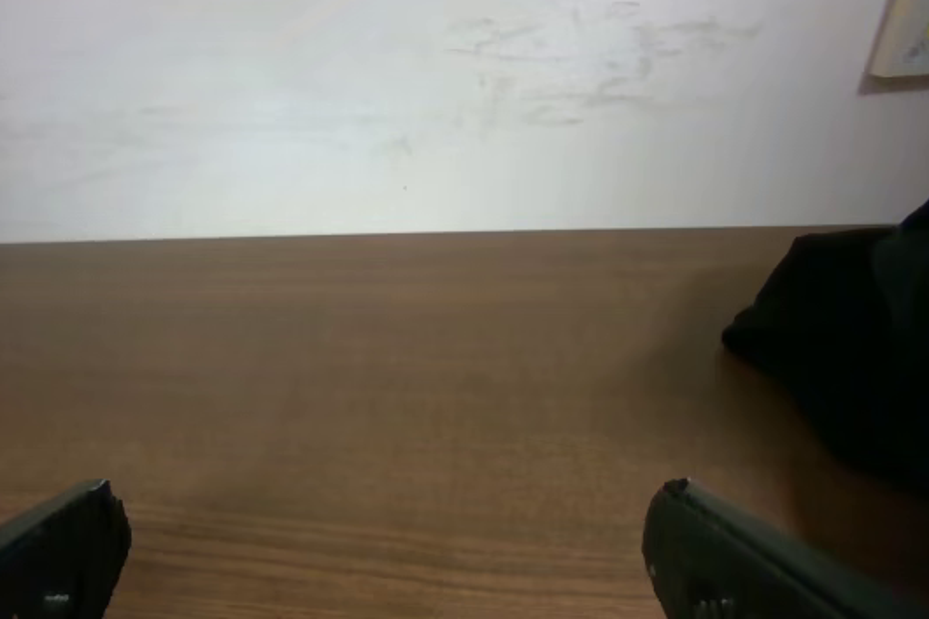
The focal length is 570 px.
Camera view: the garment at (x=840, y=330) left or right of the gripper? Right.
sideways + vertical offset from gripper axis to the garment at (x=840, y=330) Right: 254 mm, then down: 74 mm.
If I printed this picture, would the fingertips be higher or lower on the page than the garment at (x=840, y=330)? Lower.
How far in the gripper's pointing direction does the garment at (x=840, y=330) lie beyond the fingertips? 209 mm.
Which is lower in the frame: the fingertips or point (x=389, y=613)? Point (x=389, y=613).
